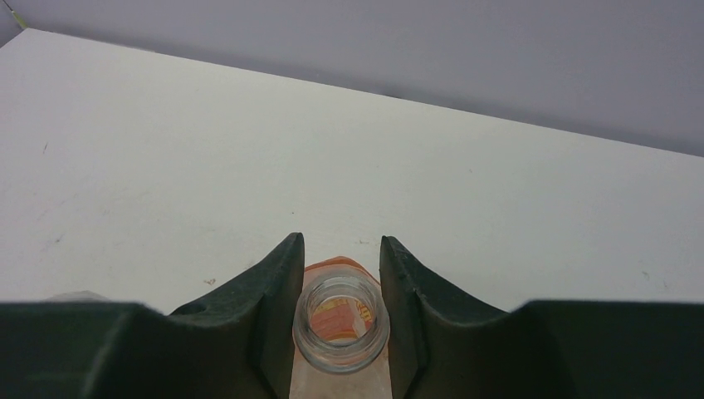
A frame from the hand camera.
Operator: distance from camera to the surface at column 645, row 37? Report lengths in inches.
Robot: about 13.0 in
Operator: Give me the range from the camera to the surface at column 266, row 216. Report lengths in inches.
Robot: about 14.0 in
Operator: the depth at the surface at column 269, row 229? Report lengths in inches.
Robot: about 13.7 in
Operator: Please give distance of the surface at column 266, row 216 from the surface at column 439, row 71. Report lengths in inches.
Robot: about 10.1 in
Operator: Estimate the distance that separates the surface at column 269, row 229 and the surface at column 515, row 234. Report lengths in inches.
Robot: about 9.3 in
